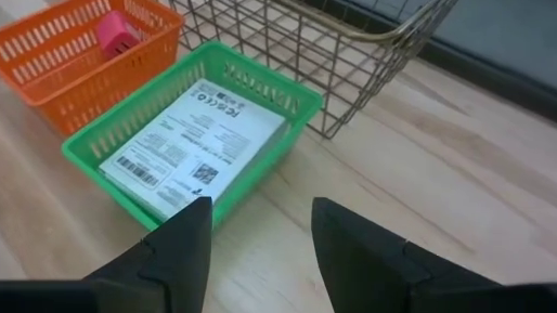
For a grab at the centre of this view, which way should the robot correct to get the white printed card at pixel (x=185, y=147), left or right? Left
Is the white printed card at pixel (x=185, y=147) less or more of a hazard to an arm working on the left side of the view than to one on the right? More
